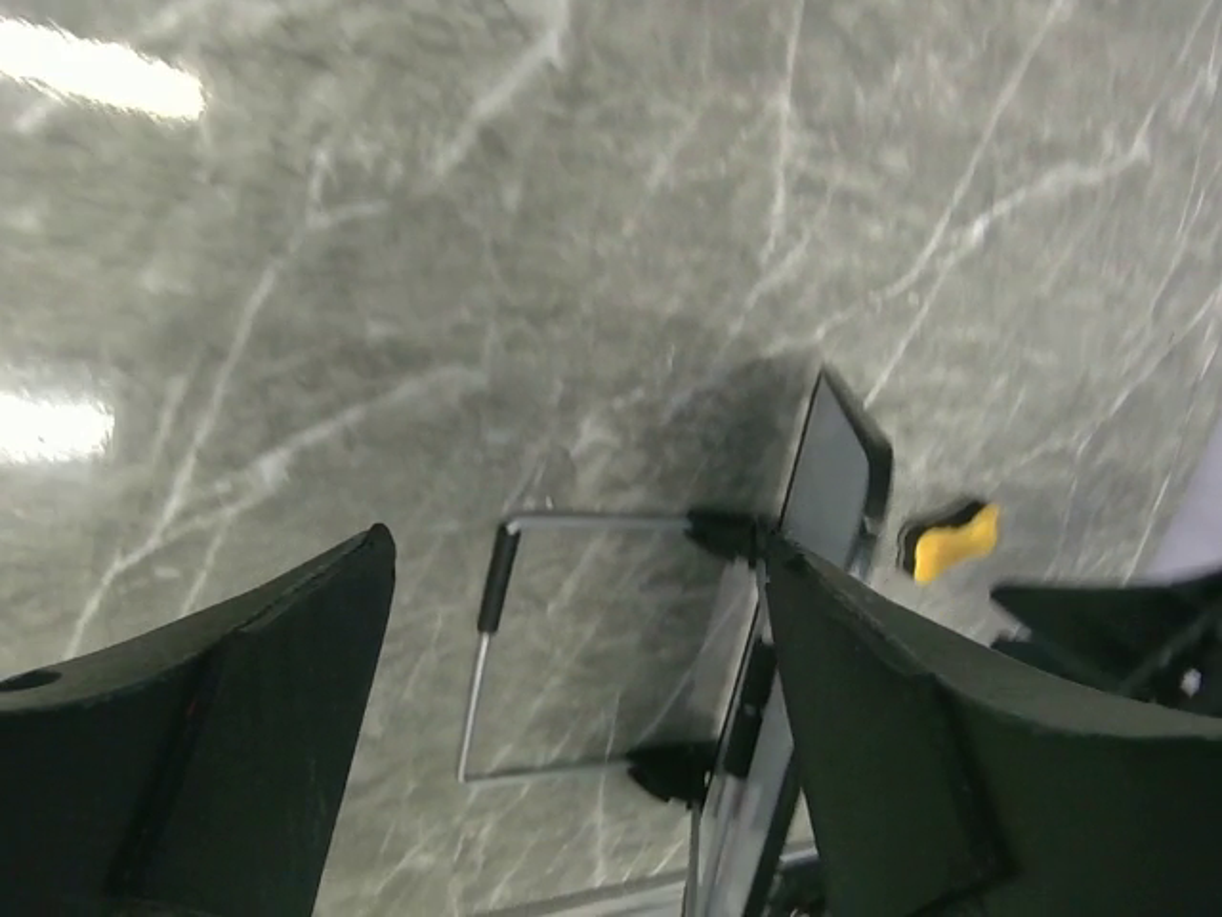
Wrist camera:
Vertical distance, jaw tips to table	17.6 centimeters.
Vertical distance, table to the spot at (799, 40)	0.0 centimeters.
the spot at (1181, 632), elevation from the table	15.2 centimeters.
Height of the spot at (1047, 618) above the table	10.6 centimeters.
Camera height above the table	29.7 centimeters.
